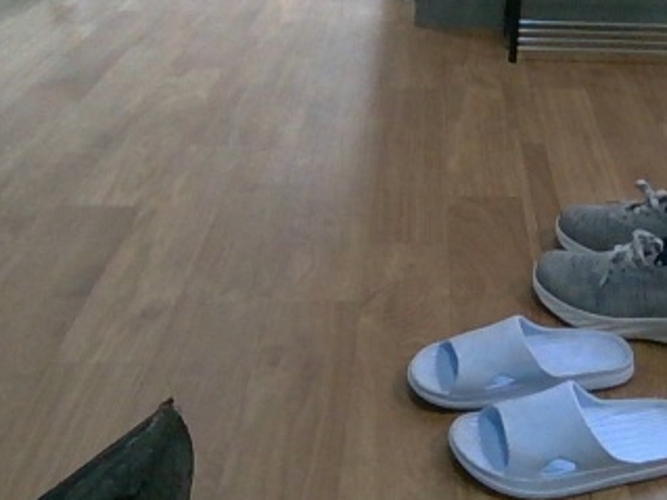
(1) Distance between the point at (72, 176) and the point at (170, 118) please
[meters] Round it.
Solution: 0.23 m
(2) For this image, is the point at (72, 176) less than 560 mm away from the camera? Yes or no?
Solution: no
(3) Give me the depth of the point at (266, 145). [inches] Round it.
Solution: 52 in
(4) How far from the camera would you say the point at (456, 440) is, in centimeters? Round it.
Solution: 72 cm
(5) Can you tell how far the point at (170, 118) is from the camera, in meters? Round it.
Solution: 1.42 m
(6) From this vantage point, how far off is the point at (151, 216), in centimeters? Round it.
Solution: 113 cm
